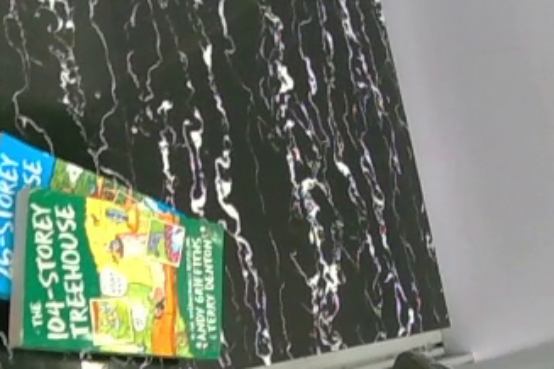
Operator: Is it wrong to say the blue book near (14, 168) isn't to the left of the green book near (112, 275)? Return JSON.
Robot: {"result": "yes"}
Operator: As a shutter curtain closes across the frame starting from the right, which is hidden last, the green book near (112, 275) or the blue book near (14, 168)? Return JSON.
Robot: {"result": "the blue book"}
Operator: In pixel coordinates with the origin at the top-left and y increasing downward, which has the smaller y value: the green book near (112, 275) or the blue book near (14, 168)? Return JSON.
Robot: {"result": "the blue book"}
